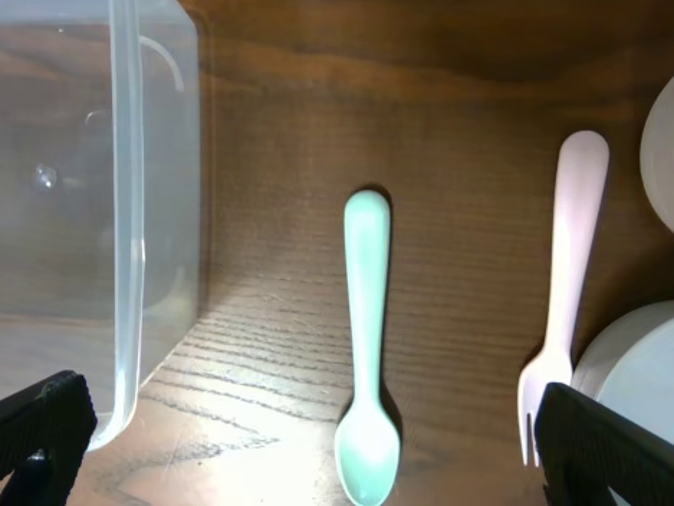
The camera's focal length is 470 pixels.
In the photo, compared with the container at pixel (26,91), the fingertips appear lower.
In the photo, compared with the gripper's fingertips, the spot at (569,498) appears lower.
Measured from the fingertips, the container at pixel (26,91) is 244 millimeters away.
